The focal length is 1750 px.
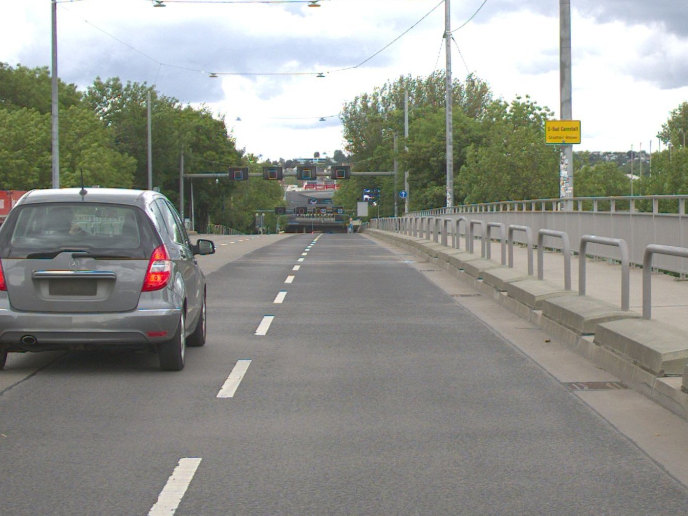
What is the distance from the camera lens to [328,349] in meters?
18.3

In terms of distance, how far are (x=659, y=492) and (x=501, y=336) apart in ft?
35.6

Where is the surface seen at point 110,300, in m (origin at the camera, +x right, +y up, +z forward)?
(-1.84, -0.33, 13.90)

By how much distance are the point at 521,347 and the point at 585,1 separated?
26475 mm

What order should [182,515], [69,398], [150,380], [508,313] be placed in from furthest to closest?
[508,313], [150,380], [69,398], [182,515]

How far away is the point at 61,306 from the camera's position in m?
14.0

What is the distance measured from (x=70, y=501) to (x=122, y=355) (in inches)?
196

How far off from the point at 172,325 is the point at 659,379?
389 cm

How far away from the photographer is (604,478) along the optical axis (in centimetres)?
991

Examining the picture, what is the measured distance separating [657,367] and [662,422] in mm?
1627

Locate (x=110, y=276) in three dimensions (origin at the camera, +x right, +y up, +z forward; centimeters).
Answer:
(-185, -14, 1399)

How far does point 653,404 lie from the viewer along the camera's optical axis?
13.4m

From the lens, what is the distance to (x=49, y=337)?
1390 centimetres

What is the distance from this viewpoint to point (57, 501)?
896 centimetres

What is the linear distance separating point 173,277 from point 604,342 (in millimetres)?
4997

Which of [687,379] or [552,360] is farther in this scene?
[552,360]

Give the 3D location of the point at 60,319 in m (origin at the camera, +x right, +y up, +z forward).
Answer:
(-2.25, -0.48, 13.98)

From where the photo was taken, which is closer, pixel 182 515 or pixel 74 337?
pixel 182 515

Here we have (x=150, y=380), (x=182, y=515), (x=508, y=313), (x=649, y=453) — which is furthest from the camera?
(x=508, y=313)

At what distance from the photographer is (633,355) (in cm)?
1492

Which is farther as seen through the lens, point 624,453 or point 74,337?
point 74,337

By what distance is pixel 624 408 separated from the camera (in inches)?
514

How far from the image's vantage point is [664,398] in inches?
516
